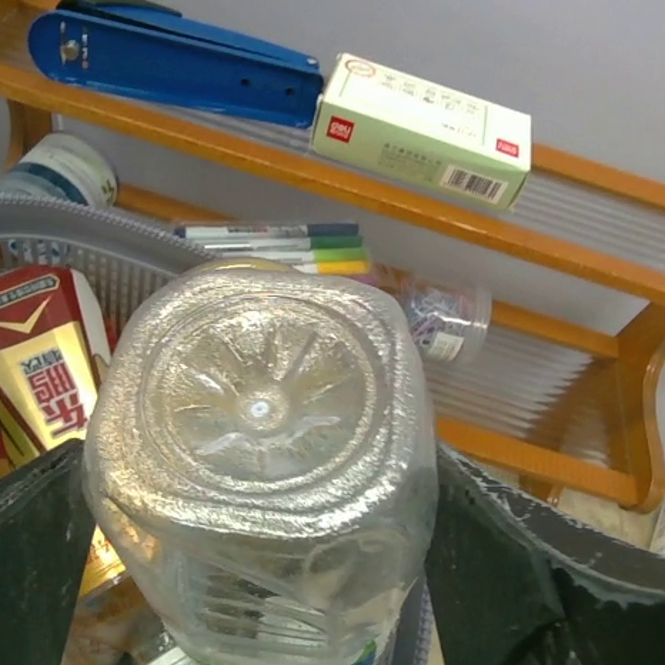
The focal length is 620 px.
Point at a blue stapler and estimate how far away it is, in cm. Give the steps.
Position in the image: (123, 49)
Edges: (31, 30), (323, 82)
Size in pixels = √((323 − 31)² + (82 − 30)²) = 297 px
Physical size ≈ 15.4 cm
Depth = focal length × physical size ÷ size in pixels = 620 × 15.4 ÷ 297 = 32.1 cm
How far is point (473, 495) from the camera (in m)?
0.10
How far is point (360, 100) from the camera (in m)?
0.31
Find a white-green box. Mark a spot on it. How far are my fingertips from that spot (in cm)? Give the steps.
Where the fingertips would meet: at (254, 448), depth ≈ 14.8 cm
White-green box: at (404, 127), depth ≈ 30.8 cm
Ahead = object depth − fingertip depth = 30.8 − 14.8 = 16.0 cm
Right of the fingertips ≈ 6.7 cm
Down from the fingertips ≈ -13.5 cm
Distance = √(ahead² + right² + down²) = √(16.0² + 6.7² + (-13.5)²) = 22.0 cm
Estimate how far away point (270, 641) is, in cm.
12.7
